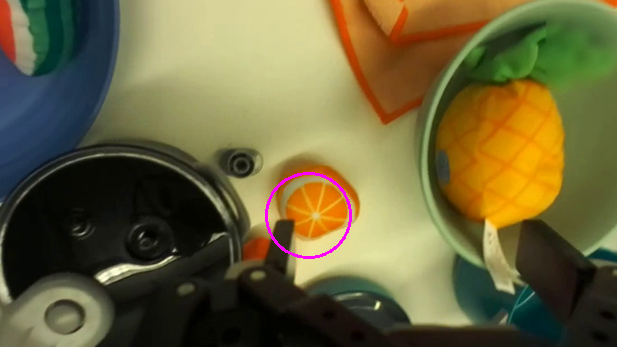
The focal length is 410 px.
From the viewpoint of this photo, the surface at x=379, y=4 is two hundred eighty-five millimetres away.
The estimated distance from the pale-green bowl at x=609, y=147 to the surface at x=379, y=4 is two hundred three millimetres.
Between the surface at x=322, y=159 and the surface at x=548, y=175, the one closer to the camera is the surface at x=548, y=175.
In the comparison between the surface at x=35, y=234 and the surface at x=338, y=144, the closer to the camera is the surface at x=35, y=234.
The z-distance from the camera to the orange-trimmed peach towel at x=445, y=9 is three hundred millimetres.
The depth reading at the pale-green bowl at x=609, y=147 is three hundred two millimetres.
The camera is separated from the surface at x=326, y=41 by two hundred ninety-five millimetres.
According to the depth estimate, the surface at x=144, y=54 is two hundred seventy-seven millimetres from the camera.
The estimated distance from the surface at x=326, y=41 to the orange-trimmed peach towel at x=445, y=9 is ninety-one millimetres.
